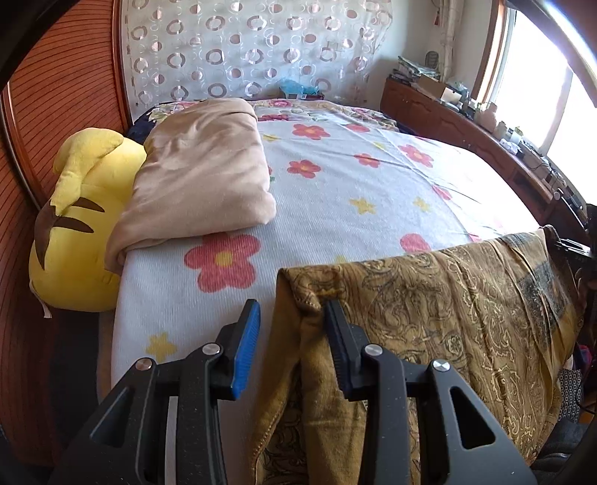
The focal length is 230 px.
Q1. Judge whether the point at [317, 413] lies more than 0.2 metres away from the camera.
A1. no

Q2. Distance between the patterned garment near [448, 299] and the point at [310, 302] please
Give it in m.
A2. 0.104 metres

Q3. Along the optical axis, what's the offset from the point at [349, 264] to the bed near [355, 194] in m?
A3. 0.077 metres

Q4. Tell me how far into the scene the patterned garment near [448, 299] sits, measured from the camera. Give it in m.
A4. 0.135 metres

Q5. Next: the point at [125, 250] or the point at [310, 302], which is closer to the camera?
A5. the point at [310, 302]

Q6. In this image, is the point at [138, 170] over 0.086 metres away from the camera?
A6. yes

